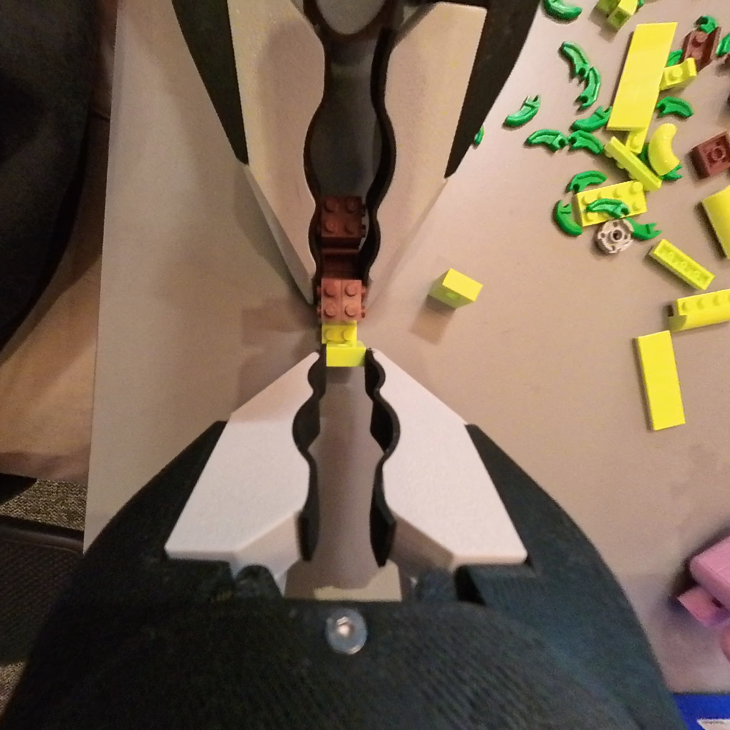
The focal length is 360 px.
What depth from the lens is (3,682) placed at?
767 millimetres

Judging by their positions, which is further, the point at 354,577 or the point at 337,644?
the point at 354,577

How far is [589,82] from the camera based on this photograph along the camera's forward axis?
18.2cm

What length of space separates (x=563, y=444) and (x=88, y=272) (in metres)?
0.276

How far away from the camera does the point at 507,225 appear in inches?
7.16

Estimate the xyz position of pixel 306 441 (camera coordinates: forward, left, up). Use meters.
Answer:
(0.101, 0.017, -0.022)

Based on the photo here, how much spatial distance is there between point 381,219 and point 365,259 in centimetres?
1.8

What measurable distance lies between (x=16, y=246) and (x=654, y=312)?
297 millimetres

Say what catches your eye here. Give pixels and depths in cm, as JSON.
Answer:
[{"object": "lime brick", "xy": [345, 356], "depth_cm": 14.2}]

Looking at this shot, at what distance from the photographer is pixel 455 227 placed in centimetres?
17.9

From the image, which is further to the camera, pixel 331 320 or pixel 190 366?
pixel 190 366

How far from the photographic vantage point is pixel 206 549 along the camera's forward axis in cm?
6.1

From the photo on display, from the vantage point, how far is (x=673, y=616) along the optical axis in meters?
0.190

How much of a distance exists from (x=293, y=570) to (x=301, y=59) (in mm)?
200

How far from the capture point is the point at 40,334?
199 mm

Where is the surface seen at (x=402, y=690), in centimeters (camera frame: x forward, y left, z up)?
(4.2, -0.5, -4.1)

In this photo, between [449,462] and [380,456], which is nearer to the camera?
[449,462]

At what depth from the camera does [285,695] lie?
0.041m
